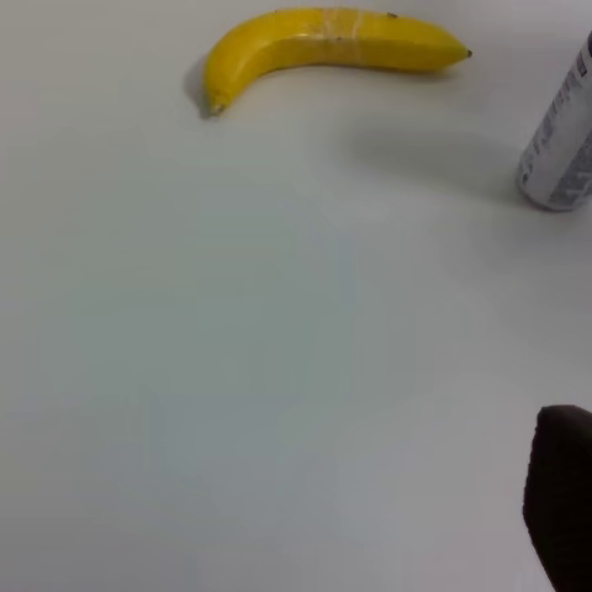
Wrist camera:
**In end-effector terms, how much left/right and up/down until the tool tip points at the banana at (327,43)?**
83 millimeters right / 28 millimeters up

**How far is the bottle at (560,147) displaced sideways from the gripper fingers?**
199 millimeters right

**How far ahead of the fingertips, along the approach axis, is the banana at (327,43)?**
About 415 millimeters

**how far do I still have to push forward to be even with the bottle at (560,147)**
About 317 millimeters

